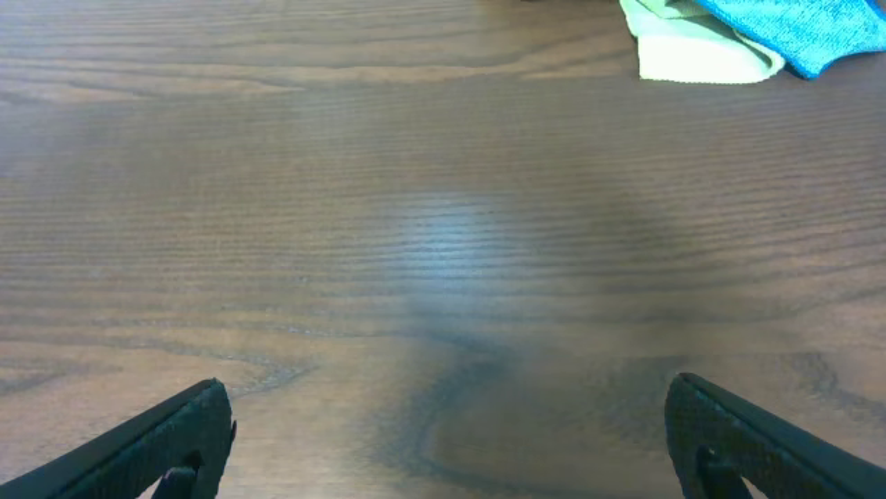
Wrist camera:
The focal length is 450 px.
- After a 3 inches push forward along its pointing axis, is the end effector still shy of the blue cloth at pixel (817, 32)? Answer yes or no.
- yes
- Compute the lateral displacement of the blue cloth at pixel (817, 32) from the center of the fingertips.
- Something like 0.212 metres right.
